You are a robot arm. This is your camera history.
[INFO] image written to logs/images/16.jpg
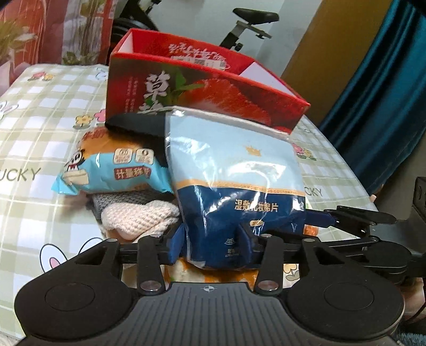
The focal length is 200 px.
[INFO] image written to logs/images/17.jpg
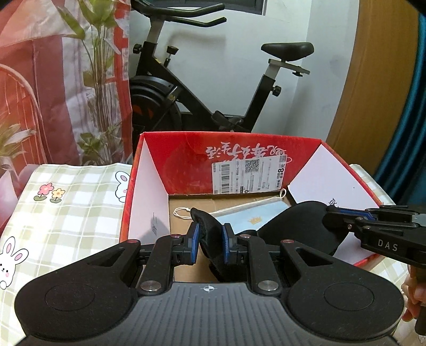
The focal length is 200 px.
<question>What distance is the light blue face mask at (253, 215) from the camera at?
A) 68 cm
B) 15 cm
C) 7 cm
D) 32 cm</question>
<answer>D</answer>
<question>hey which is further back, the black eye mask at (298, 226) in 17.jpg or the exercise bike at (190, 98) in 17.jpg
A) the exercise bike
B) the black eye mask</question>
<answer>A</answer>
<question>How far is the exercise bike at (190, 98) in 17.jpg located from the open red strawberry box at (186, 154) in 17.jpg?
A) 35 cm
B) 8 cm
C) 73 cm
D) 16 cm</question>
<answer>C</answer>
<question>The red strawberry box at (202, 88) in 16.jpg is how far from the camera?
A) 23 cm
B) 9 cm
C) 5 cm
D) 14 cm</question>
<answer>A</answer>
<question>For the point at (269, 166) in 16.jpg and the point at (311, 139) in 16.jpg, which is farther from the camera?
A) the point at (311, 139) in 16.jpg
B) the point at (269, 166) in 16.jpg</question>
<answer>A</answer>
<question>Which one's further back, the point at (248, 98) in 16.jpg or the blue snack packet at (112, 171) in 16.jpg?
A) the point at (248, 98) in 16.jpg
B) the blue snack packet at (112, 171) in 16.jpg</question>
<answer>A</answer>
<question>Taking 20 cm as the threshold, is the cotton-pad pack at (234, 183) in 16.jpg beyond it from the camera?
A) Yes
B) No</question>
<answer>B</answer>
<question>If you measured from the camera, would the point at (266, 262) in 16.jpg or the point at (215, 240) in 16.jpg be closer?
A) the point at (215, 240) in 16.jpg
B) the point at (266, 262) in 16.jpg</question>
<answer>B</answer>
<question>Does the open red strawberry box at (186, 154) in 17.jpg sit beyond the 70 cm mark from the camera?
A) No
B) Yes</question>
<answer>A</answer>
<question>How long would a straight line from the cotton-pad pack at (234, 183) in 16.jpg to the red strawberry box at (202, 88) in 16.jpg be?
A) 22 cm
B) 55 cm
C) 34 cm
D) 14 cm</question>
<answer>D</answer>
